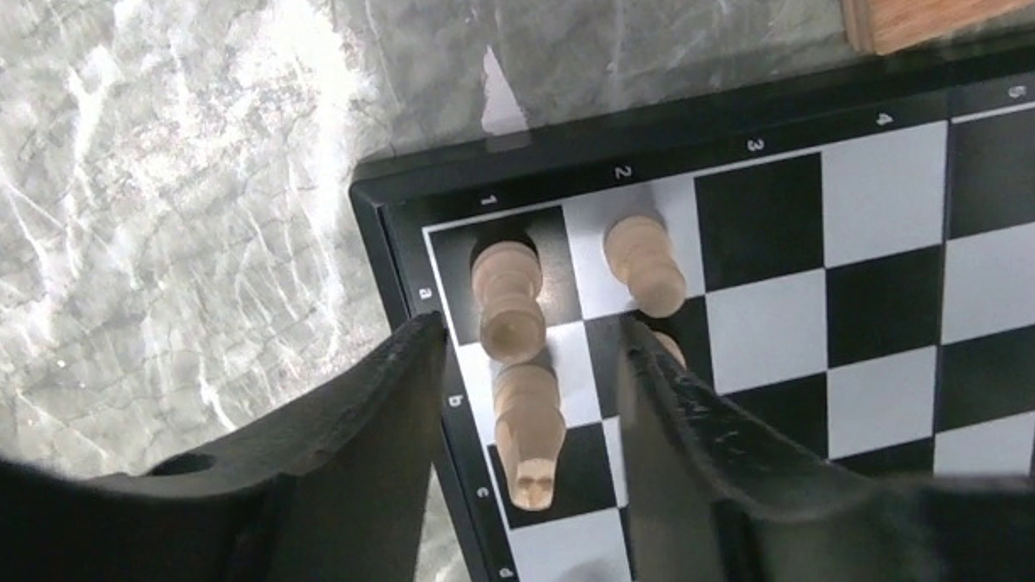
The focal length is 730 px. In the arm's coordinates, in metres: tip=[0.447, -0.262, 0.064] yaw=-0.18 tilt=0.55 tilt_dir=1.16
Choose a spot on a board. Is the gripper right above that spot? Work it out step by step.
Board: pixel (978, 247)
Going straight down, the gripper lands at: (529, 323)
Error right in the picture ≈ 0.119 m
Error up in the picture ≈ 0.004 m
Picture right, in the arm's axes = (cos(yaw), sin(yaw)) = (cos(-0.18), sin(-0.18)) = (0.984, -0.179)
Picture up, in the arm's axes = (-sin(yaw), cos(yaw)) = (0.179, 0.984)
Move = error right · picture right + error up · picture up = 0.119 · (0.984, -0.179) + 0.004 · (0.179, 0.984) = (0.118, -0.017) m
Goal = tip + move = (0.447, -0.262) + (0.118, -0.017) = (0.565, -0.279) m
Length of the move = √(0.118² + (-0.017)²) = 0.119 m
Lined up (within 0.02 m)? 0.119 ≥ 0.02, so no
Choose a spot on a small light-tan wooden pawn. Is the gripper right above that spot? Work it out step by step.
Small light-tan wooden pawn: pixel (635, 242)
Going straight down, the gripper lands at: (529, 323)
Error right in the picture ≈ 0.025 m
Error up in the picture ≈ 0.013 m
Picture right, in the arm's axes = (cos(yaw), sin(yaw)) = (cos(-0.18), sin(-0.18)) = (0.984, -0.179)
Picture up, in the arm's axes = (-sin(yaw), cos(yaw)) = (0.179, 0.984)
Move = error right · picture right + error up · picture up = 0.025 · (0.984, -0.179) + 0.013 · (0.179, 0.984) = (0.027, 0.008) m
Goal = tip + move = (0.447, -0.262) + (0.027, 0.008) = (0.474, -0.254) m
Length of the move = √(0.027² + 0.008²) = 0.028 m
Lined up (within 0.02 m)? 0.028 ≥ 0.02, so no
